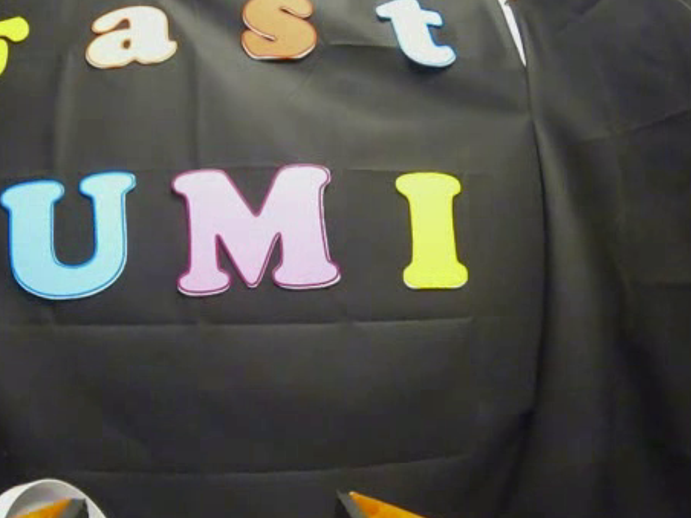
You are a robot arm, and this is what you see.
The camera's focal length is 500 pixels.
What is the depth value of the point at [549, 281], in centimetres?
125.7
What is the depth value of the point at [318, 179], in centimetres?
120.7
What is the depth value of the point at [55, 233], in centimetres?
102.7
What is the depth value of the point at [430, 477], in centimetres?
110.0
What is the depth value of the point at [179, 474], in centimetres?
97.5
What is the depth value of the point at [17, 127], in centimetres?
108.2
